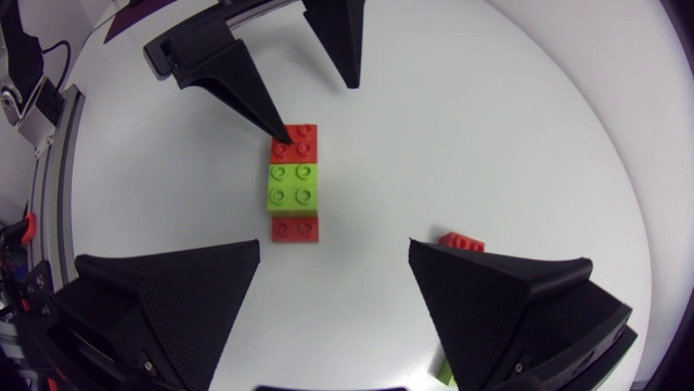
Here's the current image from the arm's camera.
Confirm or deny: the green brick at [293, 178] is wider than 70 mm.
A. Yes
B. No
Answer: B. No
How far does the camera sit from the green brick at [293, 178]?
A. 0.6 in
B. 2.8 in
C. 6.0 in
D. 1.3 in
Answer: C. 6.0 in
